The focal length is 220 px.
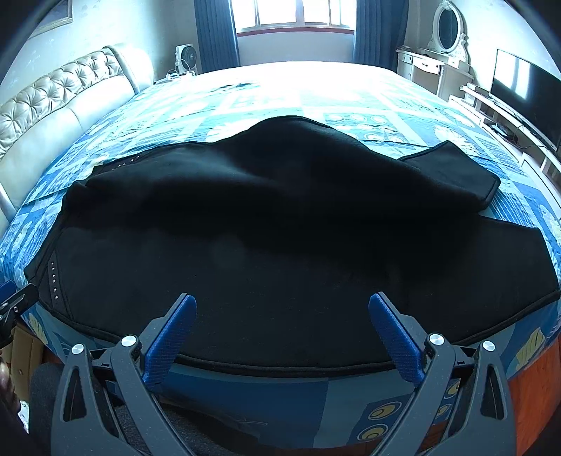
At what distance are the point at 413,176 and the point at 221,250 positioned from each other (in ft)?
0.591

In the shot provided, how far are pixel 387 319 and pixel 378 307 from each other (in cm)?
1.2

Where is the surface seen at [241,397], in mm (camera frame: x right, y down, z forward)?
(-29, 109, 113)

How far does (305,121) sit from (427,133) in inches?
12.74

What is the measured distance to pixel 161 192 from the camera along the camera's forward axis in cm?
21.0

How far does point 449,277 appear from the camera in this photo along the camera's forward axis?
145 millimetres

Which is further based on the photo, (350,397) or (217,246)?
(217,246)

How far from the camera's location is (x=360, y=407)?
0.332ft

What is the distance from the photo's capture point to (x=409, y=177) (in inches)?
6.29

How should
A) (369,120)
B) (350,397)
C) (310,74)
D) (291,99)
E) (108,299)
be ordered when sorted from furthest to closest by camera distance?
1. (310,74)
2. (291,99)
3. (369,120)
4. (108,299)
5. (350,397)

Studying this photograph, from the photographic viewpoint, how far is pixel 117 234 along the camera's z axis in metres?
0.191

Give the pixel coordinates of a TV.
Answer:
[526,91]

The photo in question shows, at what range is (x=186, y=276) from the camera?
0.533ft

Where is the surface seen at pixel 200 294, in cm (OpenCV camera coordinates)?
(-6.5, 4.6, 15.2)

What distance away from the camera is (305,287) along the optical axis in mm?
155

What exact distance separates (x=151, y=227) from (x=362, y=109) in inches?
18.51

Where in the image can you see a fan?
(186, 56)

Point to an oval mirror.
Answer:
(445,39)

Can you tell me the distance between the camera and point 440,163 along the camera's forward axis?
0.247 m

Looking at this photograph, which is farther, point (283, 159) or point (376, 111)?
point (376, 111)
